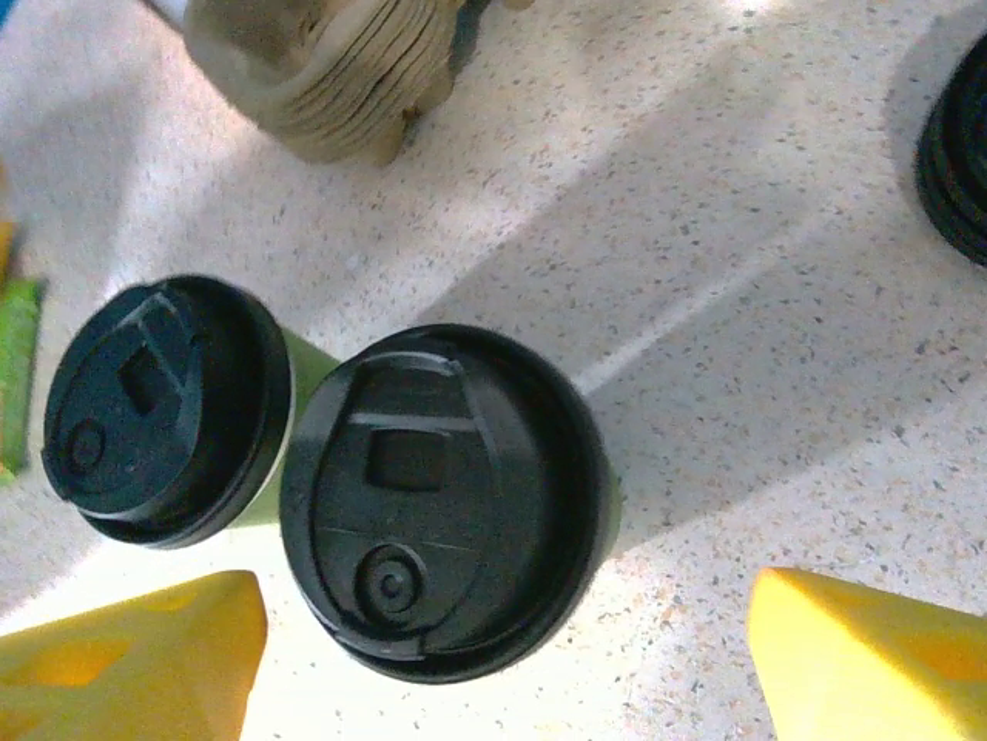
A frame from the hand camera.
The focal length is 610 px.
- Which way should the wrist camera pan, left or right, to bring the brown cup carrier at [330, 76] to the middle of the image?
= left
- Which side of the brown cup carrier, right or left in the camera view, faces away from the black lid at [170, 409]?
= right
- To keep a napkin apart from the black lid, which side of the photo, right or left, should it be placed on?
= right
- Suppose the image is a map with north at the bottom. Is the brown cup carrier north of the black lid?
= no
